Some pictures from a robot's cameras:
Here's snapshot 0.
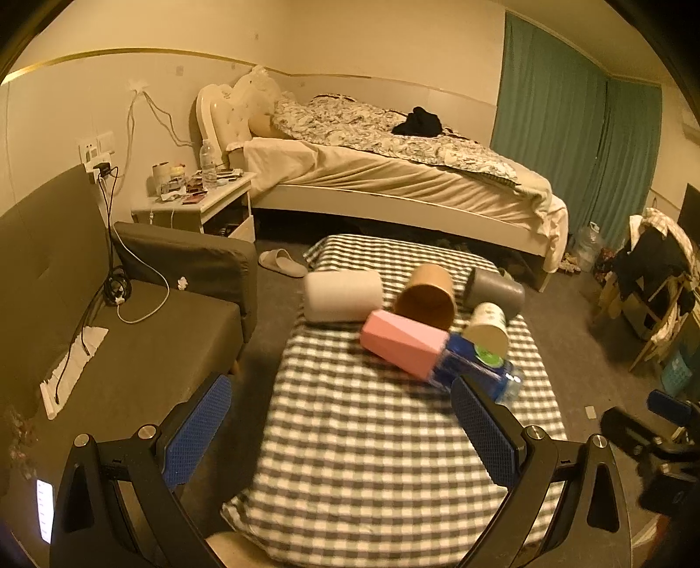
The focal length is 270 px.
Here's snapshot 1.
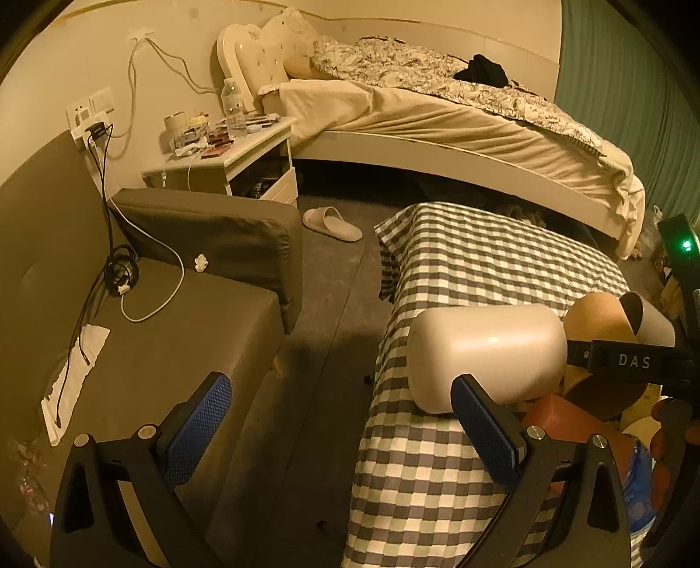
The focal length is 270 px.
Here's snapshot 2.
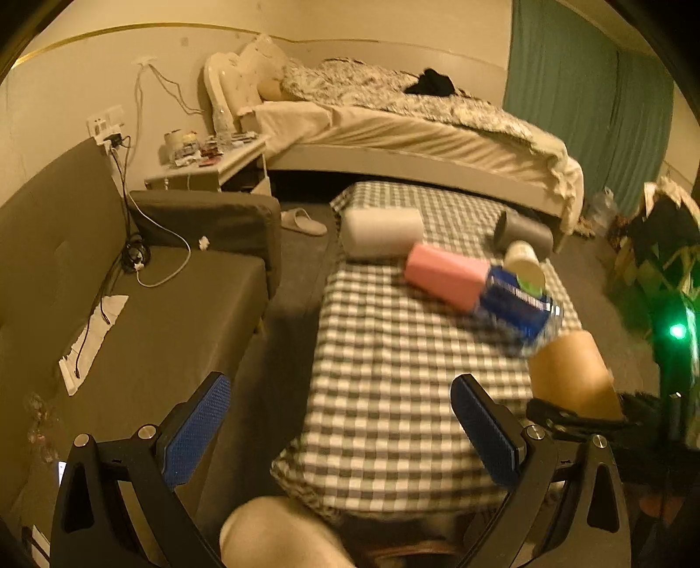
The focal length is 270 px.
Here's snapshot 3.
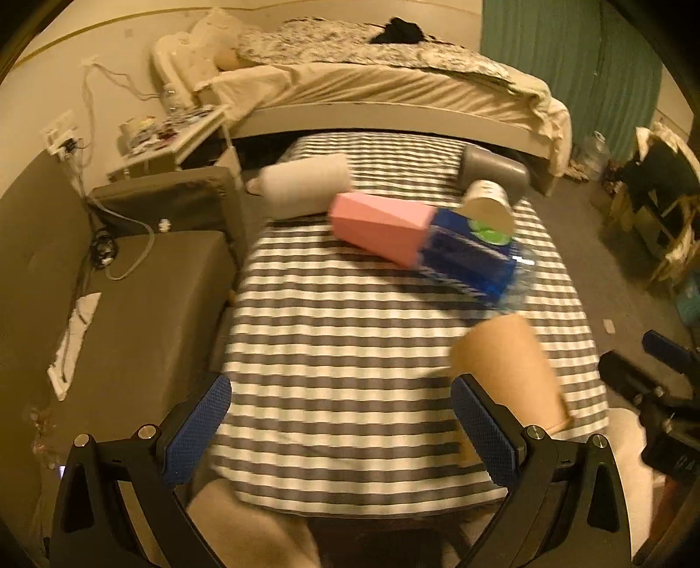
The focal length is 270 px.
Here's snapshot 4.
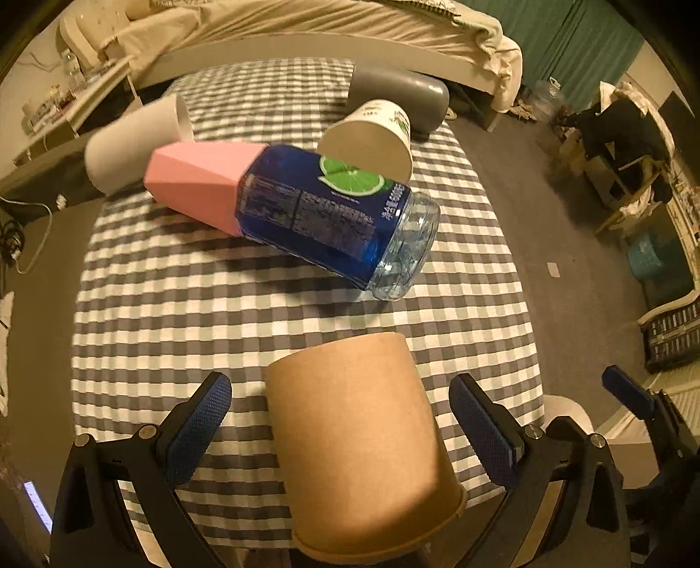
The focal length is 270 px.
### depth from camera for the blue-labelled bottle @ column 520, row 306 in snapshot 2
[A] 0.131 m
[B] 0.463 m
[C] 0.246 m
C

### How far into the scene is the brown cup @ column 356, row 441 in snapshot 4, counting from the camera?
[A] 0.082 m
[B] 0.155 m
A

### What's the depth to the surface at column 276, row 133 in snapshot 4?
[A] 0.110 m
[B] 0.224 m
B

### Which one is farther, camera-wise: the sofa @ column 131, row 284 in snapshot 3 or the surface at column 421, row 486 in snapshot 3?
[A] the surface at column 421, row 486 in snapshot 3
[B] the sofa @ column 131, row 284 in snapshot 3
B

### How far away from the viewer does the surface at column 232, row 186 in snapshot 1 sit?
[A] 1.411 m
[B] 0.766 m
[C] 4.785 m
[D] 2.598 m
B

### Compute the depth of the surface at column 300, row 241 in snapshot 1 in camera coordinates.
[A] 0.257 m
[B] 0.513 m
B

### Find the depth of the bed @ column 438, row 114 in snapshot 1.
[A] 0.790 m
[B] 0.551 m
A

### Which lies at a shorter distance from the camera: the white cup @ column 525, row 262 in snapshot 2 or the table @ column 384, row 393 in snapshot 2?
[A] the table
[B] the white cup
A

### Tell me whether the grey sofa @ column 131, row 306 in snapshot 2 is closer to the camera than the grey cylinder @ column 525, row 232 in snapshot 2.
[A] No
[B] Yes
A

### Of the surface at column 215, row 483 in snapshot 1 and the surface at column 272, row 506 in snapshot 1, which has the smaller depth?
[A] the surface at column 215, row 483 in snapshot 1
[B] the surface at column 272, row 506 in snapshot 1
A

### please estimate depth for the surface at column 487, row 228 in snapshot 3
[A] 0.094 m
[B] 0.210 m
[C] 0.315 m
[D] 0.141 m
B

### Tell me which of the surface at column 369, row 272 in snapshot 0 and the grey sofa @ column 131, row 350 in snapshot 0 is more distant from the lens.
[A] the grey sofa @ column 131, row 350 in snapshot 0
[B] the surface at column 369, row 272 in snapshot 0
A

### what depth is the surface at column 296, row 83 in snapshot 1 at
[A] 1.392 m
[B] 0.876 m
B

